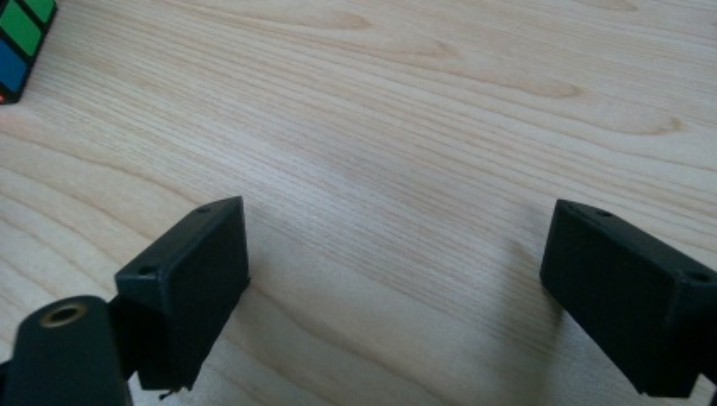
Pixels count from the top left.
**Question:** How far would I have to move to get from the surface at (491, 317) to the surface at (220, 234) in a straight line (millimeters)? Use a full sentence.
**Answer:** The real-world distance between the surface at (491, 317) and the surface at (220, 234) is approximately 70 mm.

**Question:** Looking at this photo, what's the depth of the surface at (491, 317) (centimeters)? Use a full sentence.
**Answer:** The distance from the camera to the surface at (491, 317) is 9.5 cm.

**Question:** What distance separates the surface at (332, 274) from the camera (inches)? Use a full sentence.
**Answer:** In this image, the depth of the surface at (332, 274) is roughly 4.0 in.

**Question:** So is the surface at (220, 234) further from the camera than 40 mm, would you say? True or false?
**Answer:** True.

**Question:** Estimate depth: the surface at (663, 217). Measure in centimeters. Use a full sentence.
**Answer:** The surface at (663, 217) sits 10.8 cm from the camera.

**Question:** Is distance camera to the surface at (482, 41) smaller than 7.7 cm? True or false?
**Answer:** False.

